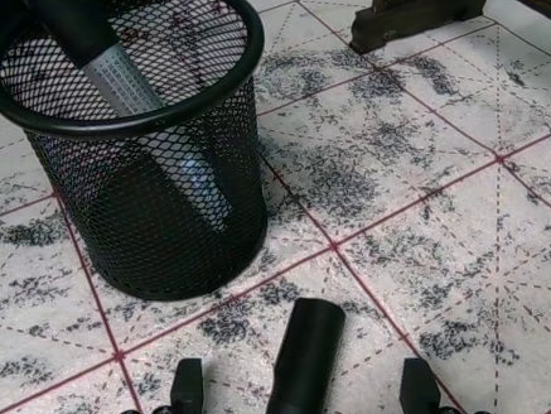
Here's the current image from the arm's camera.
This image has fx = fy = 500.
Query: Please report the distance between the lens and the point at x=358, y=56. Use cm.
Result: 31.3 cm
Query: Where along the depth axis is the point at x=102, y=6, counting from the camera? Use cm.
Result: 19.1 cm
Query: Depth-wise, which is further back, the point at x=368, y=294 or the point at x=114, y=208?
Result: The point at x=368, y=294
Query: Judge whether the point at x=27, y=237 lies more than 40 cm away from the camera. Return a boolean.
Result: False
Query: Estimate depth: the point at x=130, y=325. Use cm.
Result: 19.8 cm
Query: How far from the camera would you say the point at x=537, y=293 is? Use cm.
Result: 20.0 cm
